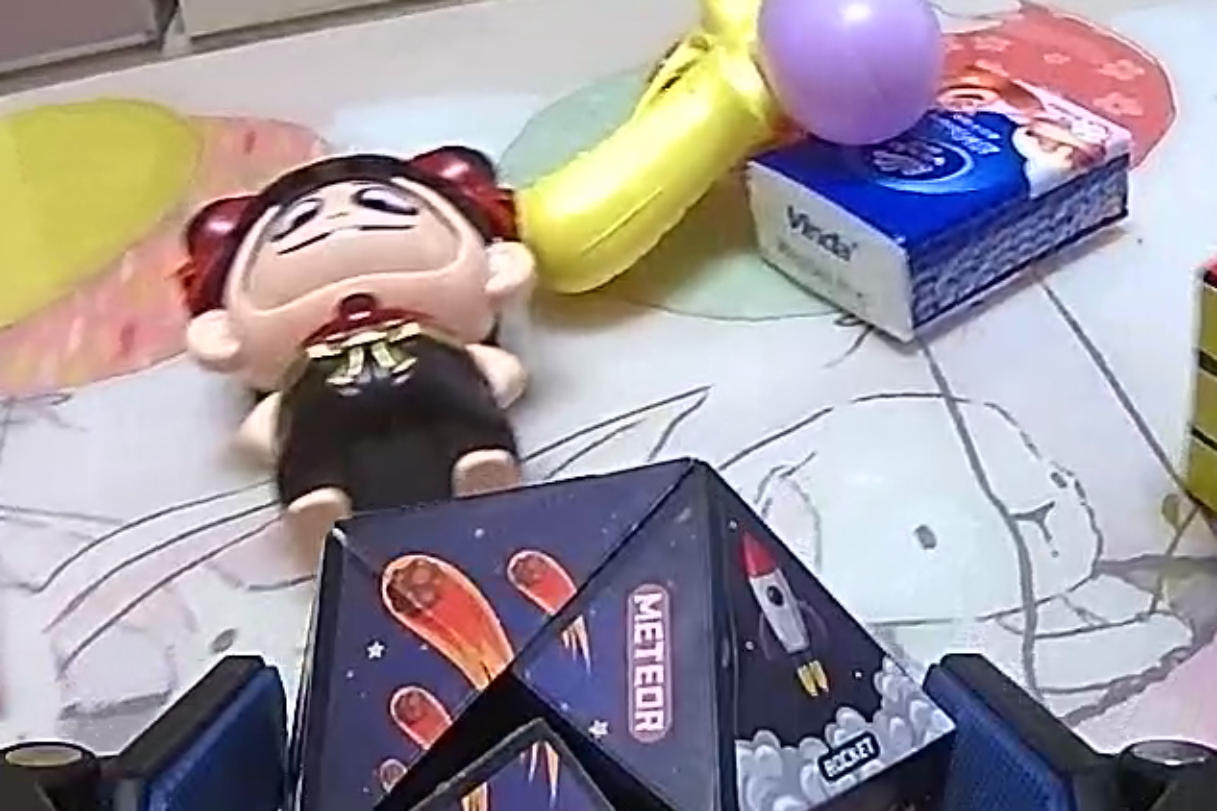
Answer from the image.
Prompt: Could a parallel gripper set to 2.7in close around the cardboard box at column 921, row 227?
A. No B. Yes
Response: B

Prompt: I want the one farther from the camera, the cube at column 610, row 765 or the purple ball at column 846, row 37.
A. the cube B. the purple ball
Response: B

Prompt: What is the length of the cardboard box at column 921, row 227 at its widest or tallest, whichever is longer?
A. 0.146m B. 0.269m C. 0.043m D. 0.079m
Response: D

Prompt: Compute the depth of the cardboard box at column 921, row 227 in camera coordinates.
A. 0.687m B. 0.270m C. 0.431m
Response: B

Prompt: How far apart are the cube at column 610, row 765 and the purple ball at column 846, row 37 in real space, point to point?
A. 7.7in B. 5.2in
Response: A

